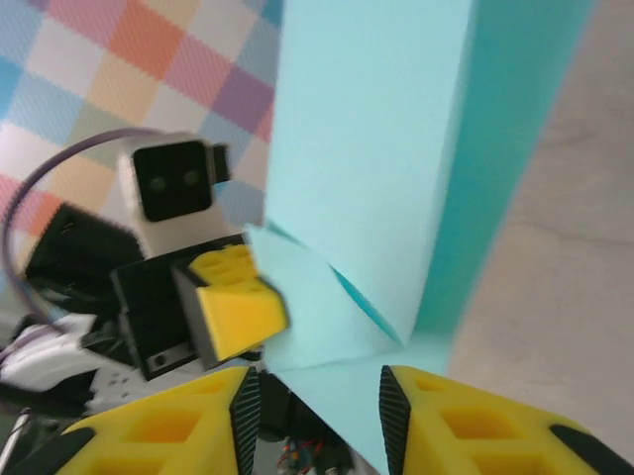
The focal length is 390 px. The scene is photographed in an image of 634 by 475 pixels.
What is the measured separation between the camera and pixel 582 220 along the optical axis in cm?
40.1

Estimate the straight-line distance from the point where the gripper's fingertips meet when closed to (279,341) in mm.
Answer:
85

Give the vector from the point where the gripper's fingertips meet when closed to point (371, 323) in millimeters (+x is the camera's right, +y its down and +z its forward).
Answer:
(19, -7, 38)

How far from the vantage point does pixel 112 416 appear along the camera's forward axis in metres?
0.067

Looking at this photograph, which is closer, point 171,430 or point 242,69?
point 171,430

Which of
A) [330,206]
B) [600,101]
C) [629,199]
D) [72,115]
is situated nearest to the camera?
[330,206]

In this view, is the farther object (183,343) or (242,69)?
(242,69)

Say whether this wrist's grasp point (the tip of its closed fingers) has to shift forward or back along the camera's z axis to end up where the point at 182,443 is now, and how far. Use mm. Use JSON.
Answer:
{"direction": "back", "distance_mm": 34}

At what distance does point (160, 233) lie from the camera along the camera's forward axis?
21.3 centimetres

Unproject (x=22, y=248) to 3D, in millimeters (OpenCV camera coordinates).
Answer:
(-481, 16, 639)

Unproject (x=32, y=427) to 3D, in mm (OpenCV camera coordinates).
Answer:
(-397, 268, 547)

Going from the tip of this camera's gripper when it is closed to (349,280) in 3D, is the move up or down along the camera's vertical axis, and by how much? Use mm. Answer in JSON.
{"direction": "up", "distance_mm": 21}

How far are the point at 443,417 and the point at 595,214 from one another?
16.63 inches

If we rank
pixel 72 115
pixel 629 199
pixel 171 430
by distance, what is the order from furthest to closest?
pixel 72 115
pixel 629 199
pixel 171 430

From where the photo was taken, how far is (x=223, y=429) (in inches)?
2.63

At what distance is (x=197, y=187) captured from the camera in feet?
0.706

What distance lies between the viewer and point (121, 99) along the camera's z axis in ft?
2.027

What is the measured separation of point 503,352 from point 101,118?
66.2cm

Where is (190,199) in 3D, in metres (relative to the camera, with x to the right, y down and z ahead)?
(-0.067, -0.022, 0.215)

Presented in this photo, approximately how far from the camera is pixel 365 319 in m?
0.132

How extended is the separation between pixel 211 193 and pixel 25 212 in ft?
1.862

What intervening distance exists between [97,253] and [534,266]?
423mm

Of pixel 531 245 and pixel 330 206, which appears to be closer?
pixel 330 206

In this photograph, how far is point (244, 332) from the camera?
0.164 m

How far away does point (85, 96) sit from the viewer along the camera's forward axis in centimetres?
60.1

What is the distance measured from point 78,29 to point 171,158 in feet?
1.714

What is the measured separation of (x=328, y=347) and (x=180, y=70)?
61.2 centimetres
